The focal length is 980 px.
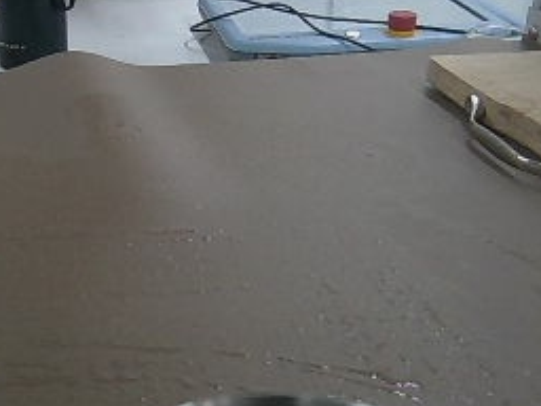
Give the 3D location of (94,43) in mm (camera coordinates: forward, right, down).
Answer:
(1051, -191, -173)

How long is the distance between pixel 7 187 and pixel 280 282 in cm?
14.9

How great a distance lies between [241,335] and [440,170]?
0.602 ft

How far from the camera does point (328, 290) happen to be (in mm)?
379

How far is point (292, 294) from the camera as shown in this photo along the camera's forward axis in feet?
1.228

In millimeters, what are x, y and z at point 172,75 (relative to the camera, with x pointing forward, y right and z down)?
(617, -62, -81)

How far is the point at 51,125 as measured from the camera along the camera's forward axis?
52.6 cm

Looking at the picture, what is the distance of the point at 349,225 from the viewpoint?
432 millimetres

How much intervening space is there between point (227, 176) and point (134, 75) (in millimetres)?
162

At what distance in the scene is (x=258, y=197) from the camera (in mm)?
455

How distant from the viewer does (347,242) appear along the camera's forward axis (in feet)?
1.367

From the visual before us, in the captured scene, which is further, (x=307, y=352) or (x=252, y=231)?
(x=252, y=231)

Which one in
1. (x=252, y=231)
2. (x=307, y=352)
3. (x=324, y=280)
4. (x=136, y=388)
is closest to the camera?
(x=136, y=388)

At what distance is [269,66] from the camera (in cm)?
64.2

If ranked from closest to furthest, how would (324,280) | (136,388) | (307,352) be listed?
(136,388)
(307,352)
(324,280)

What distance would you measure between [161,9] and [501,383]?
0.938 m

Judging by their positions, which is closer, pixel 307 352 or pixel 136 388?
pixel 136 388

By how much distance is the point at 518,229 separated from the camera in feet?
1.434

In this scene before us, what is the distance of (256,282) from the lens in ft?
1.256

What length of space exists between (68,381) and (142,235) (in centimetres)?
10.7

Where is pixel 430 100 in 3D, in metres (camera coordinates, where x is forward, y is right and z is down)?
(0.591, 0.093, -0.060)

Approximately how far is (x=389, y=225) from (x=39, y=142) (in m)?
0.190
